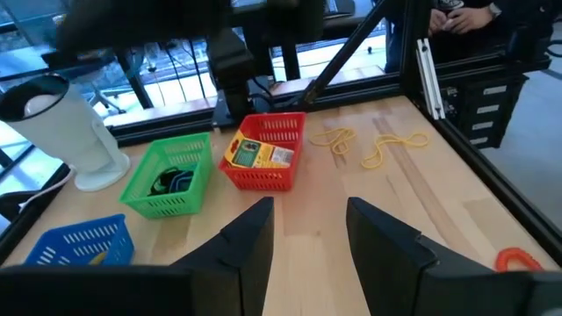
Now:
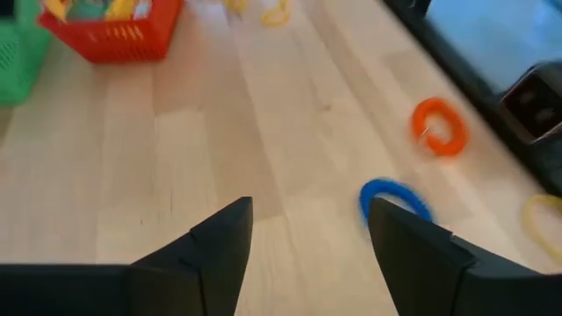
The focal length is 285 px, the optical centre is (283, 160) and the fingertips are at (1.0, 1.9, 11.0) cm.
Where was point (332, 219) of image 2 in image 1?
out of view
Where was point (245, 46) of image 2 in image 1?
[349, 185]
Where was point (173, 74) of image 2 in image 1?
[297, 202]
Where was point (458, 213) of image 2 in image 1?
out of view
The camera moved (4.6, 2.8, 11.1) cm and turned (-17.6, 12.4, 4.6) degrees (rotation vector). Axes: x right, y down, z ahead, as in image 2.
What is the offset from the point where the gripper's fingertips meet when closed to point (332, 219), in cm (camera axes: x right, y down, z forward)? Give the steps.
Same point in image 1: out of view, so can't triangulate
Depth ~ 20.7 cm
Right of the camera = (x - centre x) * depth / focal length = (332 - 283) * 20.7 / 285 = 3.6 cm
Down from the camera = (y - centre y) * depth / focal length = (219 - 160) * 20.7 / 285 = 4.3 cm
Offset = (right, down, depth) - fingertips = (3.6, 4.3, 20.7) - (1.0, 1.9, 11.0) = (2.6, 2.4, 9.7) cm
If I closed now, would that point be between the fingertips? no
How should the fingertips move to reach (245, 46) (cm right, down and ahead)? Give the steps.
Same point in image 1: (349, 185)
Lens distortion: small
Corrected for the turn = (349, 185) rotated by (17.6, -12.4, -4.6) degrees = (285, 94)
Parallax in y = 94 - 46 = 48 px
Pixels from centre = 94 - 160 = -66 px
Depth = (focal length * move down - pixels from centre * move ahead) / parallax = (285 * 2.8 - (-66) * 11.1) / 48 = (798 - (-732.6)) / 48 = 1530.6 / 48 = 31.9 cm
Right of the camera = (x - centre x) * depth / focal length = (245 - 283) * 31.9 / 285 = -4.3 cm
Down from the camera = (y - centre y) * depth / focal length = (46 - 160) * 31.9 / 285 = -12.8 cm
Offset = (right, down, depth) - fingertips = (-4.3, -12.8, 31.9) - (1.0, 1.9, 11.0) = (-5.3, -14.7, 20.9) cm
If I closed now, would that point be between the fingertips? no
